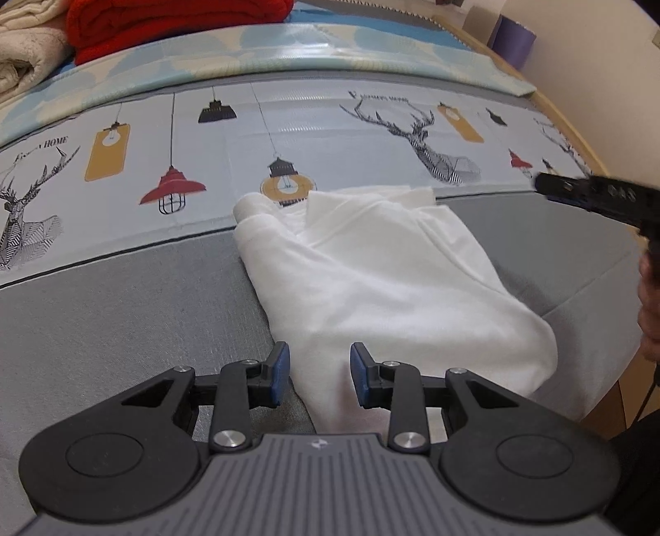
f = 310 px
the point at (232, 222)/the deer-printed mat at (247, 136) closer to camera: the point at (232, 222)
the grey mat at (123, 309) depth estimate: 0.246 meters
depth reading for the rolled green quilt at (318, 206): can't see any rolled green quilt
